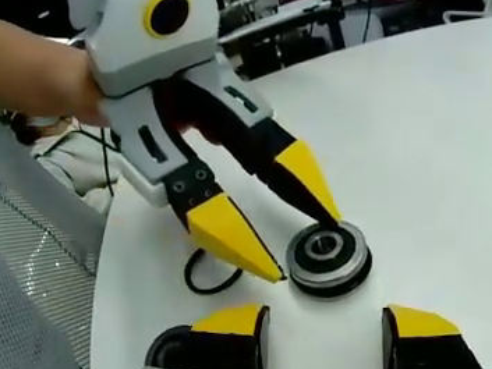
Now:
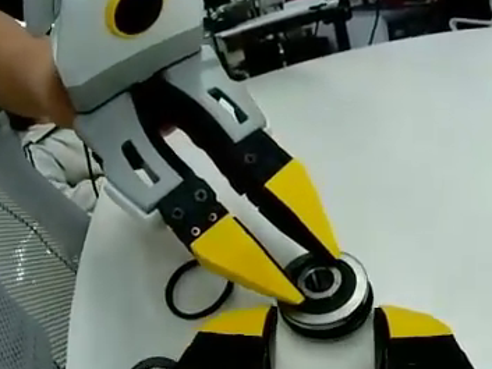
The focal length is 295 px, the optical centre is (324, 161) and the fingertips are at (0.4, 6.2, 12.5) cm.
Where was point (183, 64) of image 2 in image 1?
[203, 66]
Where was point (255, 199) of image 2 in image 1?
[265, 177]
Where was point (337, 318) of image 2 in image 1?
[339, 275]
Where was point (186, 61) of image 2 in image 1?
[206, 64]
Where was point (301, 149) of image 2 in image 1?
[303, 140]
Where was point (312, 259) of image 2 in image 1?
[315, 229]
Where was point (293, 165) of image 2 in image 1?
[298, 144]
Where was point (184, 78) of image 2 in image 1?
[203, 78]
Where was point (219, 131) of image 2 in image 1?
[235, 119]
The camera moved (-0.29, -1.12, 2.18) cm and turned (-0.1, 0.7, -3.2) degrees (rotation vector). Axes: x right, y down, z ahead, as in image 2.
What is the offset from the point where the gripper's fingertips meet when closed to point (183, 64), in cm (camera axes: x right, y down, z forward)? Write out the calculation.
In image 1: (203, 66)
Lens distortion: too large to triangulate
Depth by eye ≈ 13.6 cm
Right of the camera ≈ -7.4 cm
Down from the camera ≈ -5.1 cm
Offset = (right, down, depth) − fingertips = (-7.4, -5.1, 13.6) − (0.4, 6.2, 12.5) = (-7.8, -11.3, 1.1) cm
Between the fingers? no
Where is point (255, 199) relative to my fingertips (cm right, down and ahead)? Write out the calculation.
In image 1: (265, 177)
Lens distortion: small
Without the rotation = (265, 177) rotated by (0.1, -0.7, 3.2) degrees = (260, 173)
Disparity in y = 173 − 199 = -26 px
Pixels from centre = 173 − 161 = 12 px
Depth = (focal length × move down − pixels from centre × move ahead) ÷ disparity = (295 × (-1.12) − 12 × 2.18) ÷ (-26) = (-330.4 − 26.16) ÷ (-26) = -356.56 ÷ (-26) = 13.7 cm
Right of the camera = (x − centre x) × depth ÷ focal length = (255 − 324) × 13.7 ÷ 295 = -3.2 cm
Down from the camera = (y − centre y) × depth ÷ focal length = (199 − 161) × 13.7 ÷ 295 = 1.8 cm
Offset = (right, down, depth) − fingertips = (-3.2, 1.8, 13.7) − (0.4, 6.2, 12.5) = (-3.6, -4.4, 1.2) cm
Between the fingers? no
